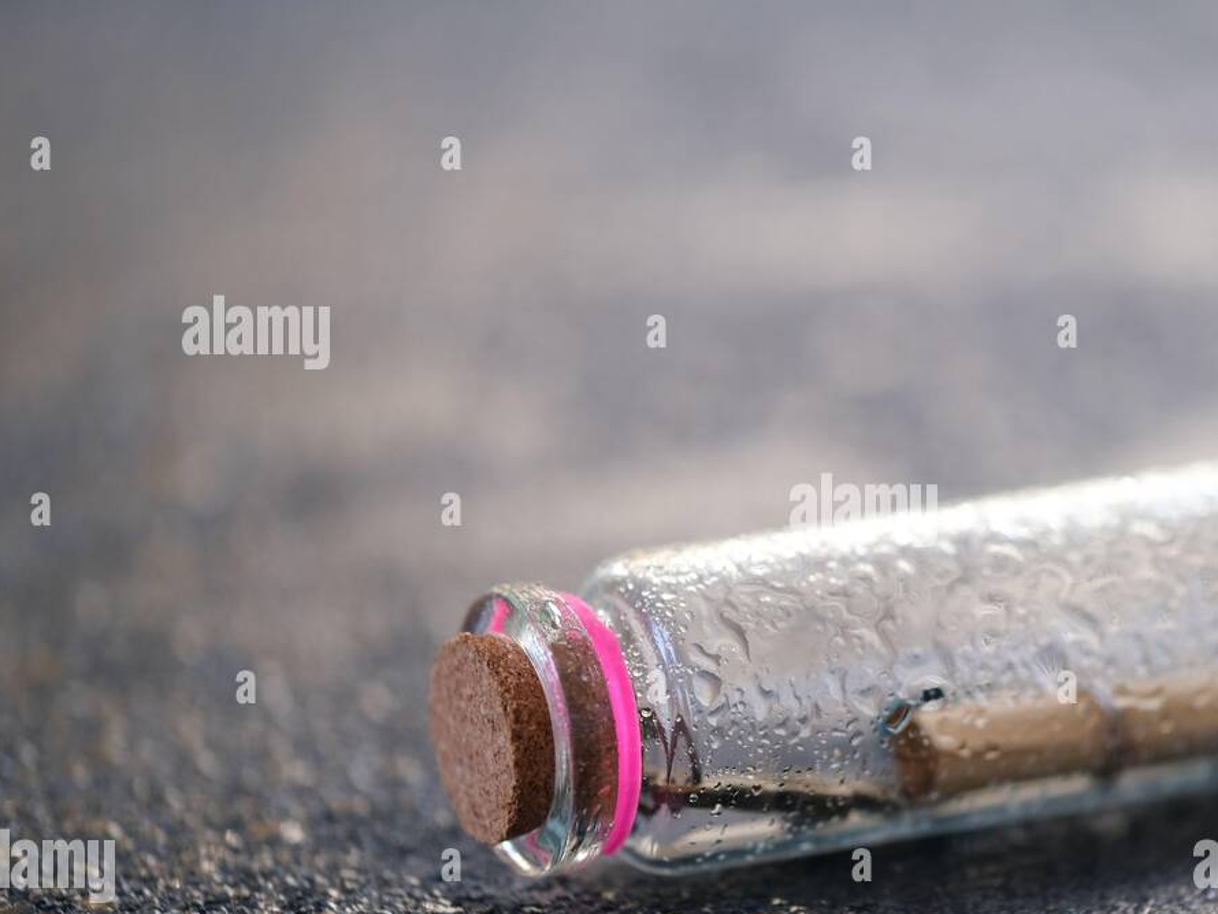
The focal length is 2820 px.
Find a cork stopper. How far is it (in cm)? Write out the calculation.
Pixel: (491, 736)
Edges: (474, 635), (509, 838)
Size in pixels = √((509 − 474)² + (838 − 635)²) = 206 px
True size ≈ 1.2 cm
Depth = focal length × true size / size in pixels = 2820 × 1.2 / 206 = 16.4 cm
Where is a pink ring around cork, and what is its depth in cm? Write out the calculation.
Pixel: (616, 717)
Edges: (576, 597), (627, 836)
Size in pixels = √((627 − 576)² + (836 − 597)²) = 244 px
True size ≈ 1.4 cm
Depth = focal length × true size / size in pixels = 2820 × 1.4 / 244 = 16.2 cm
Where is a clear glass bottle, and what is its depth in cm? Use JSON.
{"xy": [998, 660], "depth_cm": 17.1}
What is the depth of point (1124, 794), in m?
0.18
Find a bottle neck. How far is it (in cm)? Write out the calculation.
Pixel: (574, 724)
Edges: (545, 589), (595, 855)
Size in pixels = √((595 − 545)² + (855 − 589)²) = 271 px
True size ≈ 1.6 cm
Depth = focal length × true size / size in pixels = 2820 × 1.6 / 271 = 16.6 cm
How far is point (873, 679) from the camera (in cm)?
16.8
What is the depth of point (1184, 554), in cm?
17.8
